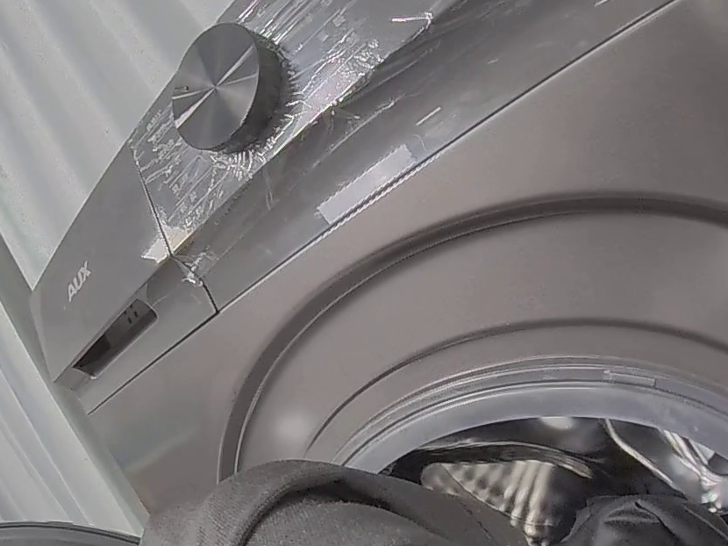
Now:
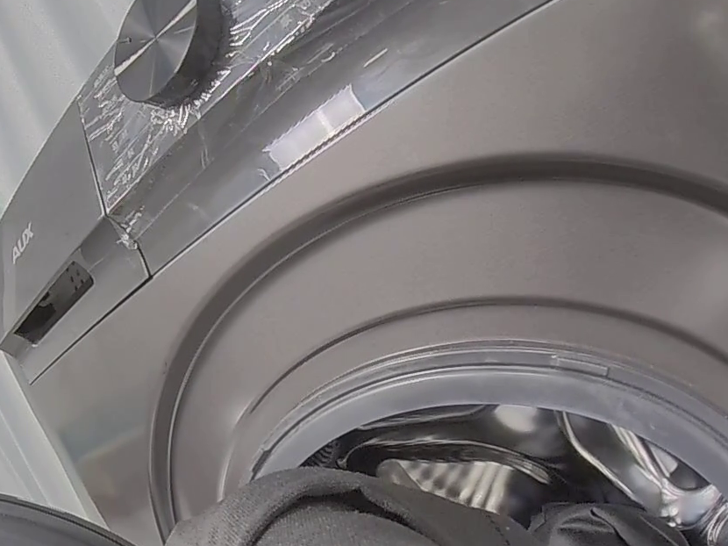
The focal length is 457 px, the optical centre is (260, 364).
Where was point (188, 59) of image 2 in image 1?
[253, 109]
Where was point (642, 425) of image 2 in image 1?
[686, 428]
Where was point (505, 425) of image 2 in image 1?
[546, 425]
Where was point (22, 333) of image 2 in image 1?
[81, 366]
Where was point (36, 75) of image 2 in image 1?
[57, 109]
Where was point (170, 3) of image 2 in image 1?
[226, 52]
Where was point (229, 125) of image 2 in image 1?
[292, 169]
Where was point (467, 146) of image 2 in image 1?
[519, 186]
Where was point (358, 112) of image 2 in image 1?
[417, 158]
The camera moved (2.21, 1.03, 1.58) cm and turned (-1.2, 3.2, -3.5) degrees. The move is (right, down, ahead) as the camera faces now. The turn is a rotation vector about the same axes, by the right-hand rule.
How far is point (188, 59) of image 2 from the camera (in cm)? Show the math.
In image 1: (253, 109)
Lens distortion: too large to triangulate
Depth ≈ 16.1 cm
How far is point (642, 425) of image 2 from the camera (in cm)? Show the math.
In image 1: (686, 428)
Lens distortion: too large to triangulate
Depth ≈ 13.7 cm
